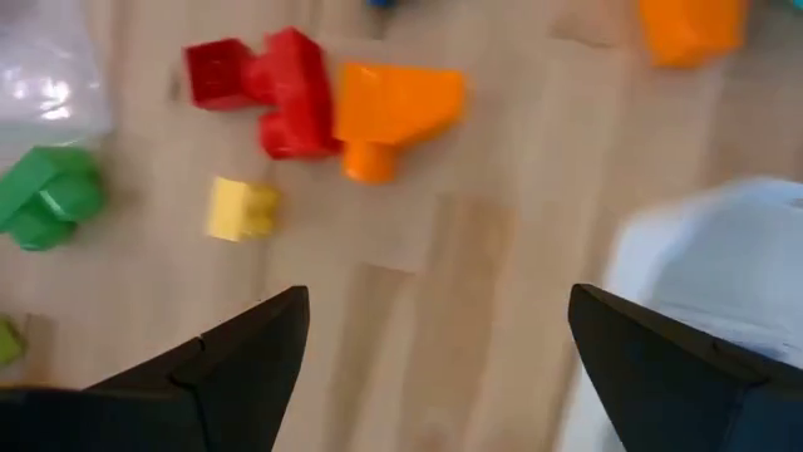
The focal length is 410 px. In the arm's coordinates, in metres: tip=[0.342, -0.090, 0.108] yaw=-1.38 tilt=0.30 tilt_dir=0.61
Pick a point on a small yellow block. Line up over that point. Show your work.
Small yellow block: pixel (244, 201)
Spot straight below the gripper: (451, 247)
Error right in the picture ≈ -0.110 m
Error up in the picture ≈ 0.026 m
Picture right, in the arm's axes = (cos(yaw), sin(yaw)) = (cos(-1.38), sin(-1.38)) = (0.190, -0.982)
Picture up, in the arm's axes = (-sin(yaw), cos(yaw)) = (0.982, 0.190)
Move = error right × picture right + error up × picture up = -0.110 × (0.190, -0.982) + 0.026 × (0.982, 0.190) = (0.005, 0.113) m
Goal = tip + move = (0.342, -0.090) + (0.005, 0.113) = (0.347, 0.023) m
Length of the move = √(0.005² + 0.113²) = 0.113 m
Already lined up (within 0.02 m)? 0.113 ≥ 0.02, so no
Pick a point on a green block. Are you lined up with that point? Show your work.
Green block: pixel (52, 193)
Spot straight below the gripper: (451, 247)
Error right in the picture ≈ -0.232 m
Error up in the picture ≈ 0.031 m
Picture right, in the arm's axes = (cos(yaw), sin(yaw)) = (cos(-1.38), sin(-1.38)) = (0.190, -0.982)
Picture up, in the arm's axes = (-sin(yaw), cos(yaw)) = (0.982, 0.190)
Move = error right × picture right + error up × picture up = -0.232 × (0.190, -0.982) + 0.031 × (0.982, 0.190) = (-0.014, 0.234) m
Goal = tip + move = (0.342, -0.090) + (-0.014, 0.234) = (0.328, 0.144) m
Length of the move = √((-0.014)² + 0.234²) = 0.234 m
Lined up (within 0.02 m)? 0.234 ≥ 0.02, so no
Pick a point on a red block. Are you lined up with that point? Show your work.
Red block: pixel (218, 58)
Spot straight below the gripper: (451, 247)
Error right in the picture ≈ -0.127 m
Error up in the picture ≈ 0.105 m
Picture right, in the arm's axes = (cos(yaw), sin(yaw)) = (cos(-1.38), sin(-1.38)) = (0.190, -0.982)
Picture up, in the arm's axes = (-sin(yaw), cos(yaw)) = (0.982, 0.190)
Move = error right × picture right + error up × picture up = -0.127 × (0.190, -0.982) + 0.105 × (0.982, 0.190) = (0.079, 0.145) m
Goal = tip + move = (0.342, -0.090) + (0.079, 0.145) = (0.421, 0.055) m
Length of the move = √(0.079² + 0.145²) = 0.165 m
Lined up (within 0.02 m)? 0.165 ≥ 0.02, so no
